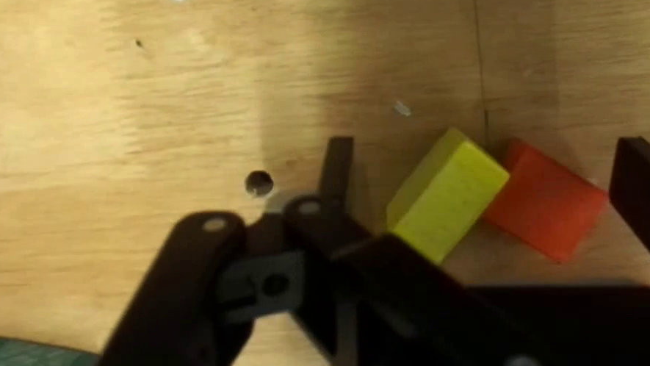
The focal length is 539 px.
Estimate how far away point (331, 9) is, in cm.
17.9
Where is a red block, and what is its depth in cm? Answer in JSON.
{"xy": [547, 205], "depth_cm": 17.0}
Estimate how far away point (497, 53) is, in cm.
18.2
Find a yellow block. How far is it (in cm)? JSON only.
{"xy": [448, 199], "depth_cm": 15.7}
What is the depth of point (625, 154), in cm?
15.6
